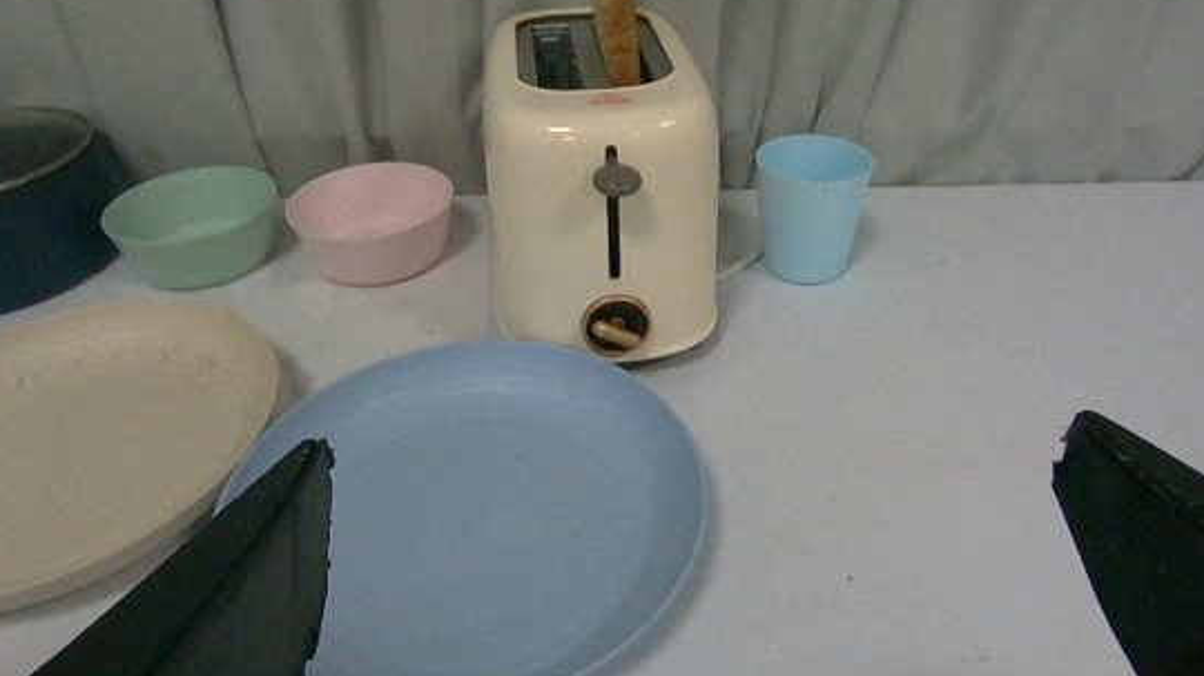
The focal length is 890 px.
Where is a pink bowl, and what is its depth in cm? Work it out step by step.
Location: (351, 244)
Endpoints: (290, 224), (447, 224)
Size in the image = 447 - 290 = 157 px
Real size: about 11.1 cm
Distance from the camera = focal length * real size / size in the image = 890 * 11.1 / 157 = 62.9 cm
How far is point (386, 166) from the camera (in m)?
0.679
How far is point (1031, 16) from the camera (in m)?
0.636
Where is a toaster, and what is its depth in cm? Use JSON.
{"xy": [603, 172], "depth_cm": 45.1}
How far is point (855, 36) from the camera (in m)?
0.643
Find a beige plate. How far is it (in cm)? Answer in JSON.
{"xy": [59, 447], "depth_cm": 47.7}
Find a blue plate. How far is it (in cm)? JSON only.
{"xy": [520, 489], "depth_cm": 44.1}
